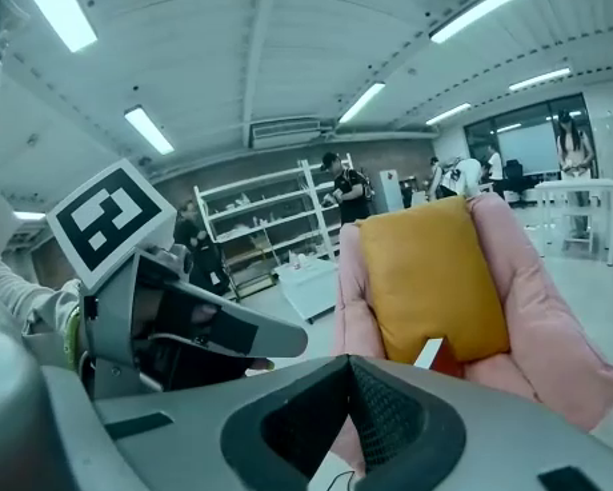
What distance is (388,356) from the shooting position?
1.494ft

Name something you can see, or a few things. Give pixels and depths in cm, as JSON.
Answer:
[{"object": "book", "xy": [432, 354], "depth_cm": 35.1}]

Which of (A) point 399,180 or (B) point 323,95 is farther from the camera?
(A) point 399,180

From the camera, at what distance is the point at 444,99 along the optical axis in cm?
311.8

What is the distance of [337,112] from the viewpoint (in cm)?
354.4

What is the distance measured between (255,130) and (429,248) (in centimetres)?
359.4

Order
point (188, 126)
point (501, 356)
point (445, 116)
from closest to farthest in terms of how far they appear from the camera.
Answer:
point (501, 356), point (188, 126), point (445, 116)

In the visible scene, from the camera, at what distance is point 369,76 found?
248.4 centimetres

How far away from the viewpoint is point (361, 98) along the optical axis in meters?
2.538

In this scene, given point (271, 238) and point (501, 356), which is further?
point (271, 238)

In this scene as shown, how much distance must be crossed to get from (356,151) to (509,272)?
15.084 feet

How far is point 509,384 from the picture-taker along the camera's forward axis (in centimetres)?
24.5

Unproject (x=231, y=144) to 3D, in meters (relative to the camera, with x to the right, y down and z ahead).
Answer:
(-1.534, -1.973, 3.836)

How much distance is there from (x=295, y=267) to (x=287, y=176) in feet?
7.653

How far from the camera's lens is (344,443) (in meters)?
0.265

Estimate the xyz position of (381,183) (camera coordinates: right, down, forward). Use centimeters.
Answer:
(165.9, -144.2, 427.1)

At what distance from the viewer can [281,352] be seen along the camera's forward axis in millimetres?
116

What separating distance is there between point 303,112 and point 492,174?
12.483 ft
